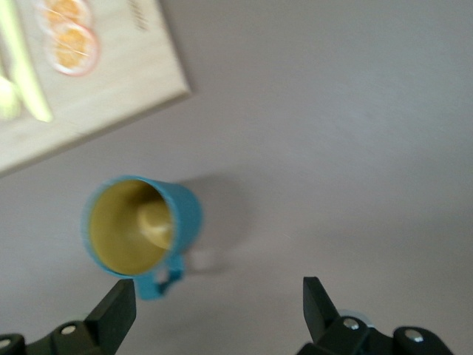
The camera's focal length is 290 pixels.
The vertical direction in the image that takes the gripper toward the handle located at (150, 290) is down.
the on-screen vertical direction for getting the cup located at (142, 221) to the handle located at (150, 290) is down
To line up with the gripper, the cup located at (142, 221) should be shifted sideways, as seen in the image, to the right.
To be in the horizontal centre of the wrist-camera image, the handle located at (150, 290) would need to be nudged to the right.
